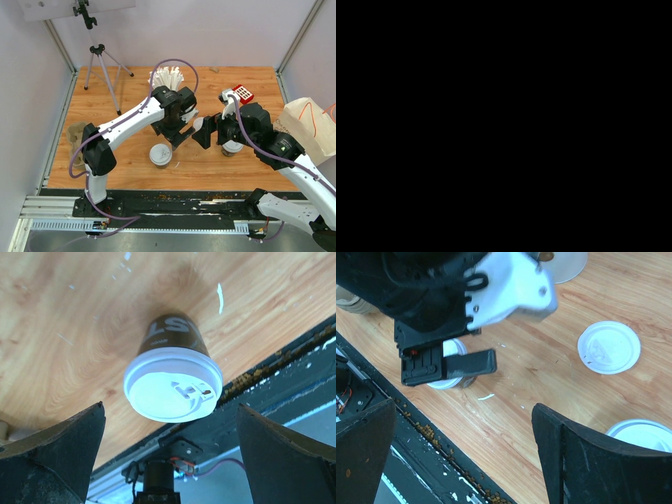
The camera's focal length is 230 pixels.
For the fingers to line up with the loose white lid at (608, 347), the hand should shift 23.6 cm to the right.
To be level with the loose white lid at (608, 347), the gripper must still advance 20.3 cm.
